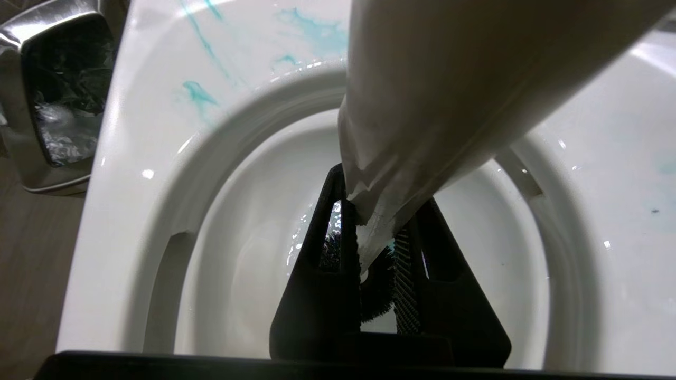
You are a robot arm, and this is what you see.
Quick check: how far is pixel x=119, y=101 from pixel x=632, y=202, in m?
about 0.327 meters
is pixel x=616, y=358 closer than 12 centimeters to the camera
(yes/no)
no
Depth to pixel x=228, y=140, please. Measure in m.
about 0.242 meters
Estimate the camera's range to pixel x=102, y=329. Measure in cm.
about 21.0 centimeters
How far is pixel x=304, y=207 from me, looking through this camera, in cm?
about 33.9 centimeters
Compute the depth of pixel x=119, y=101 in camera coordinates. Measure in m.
about 0.227 meters
